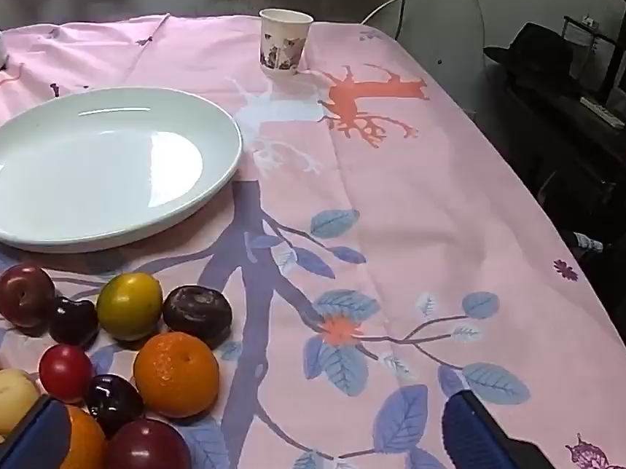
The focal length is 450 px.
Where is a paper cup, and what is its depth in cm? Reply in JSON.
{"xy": [282, 28], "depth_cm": 51.9}
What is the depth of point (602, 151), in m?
0.754
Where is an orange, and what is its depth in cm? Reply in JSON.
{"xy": [176, 370], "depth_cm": 21.4}
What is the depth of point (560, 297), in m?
0.292
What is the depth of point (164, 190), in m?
0.362
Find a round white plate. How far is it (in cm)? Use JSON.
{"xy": [100, 169], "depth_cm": 38.0}
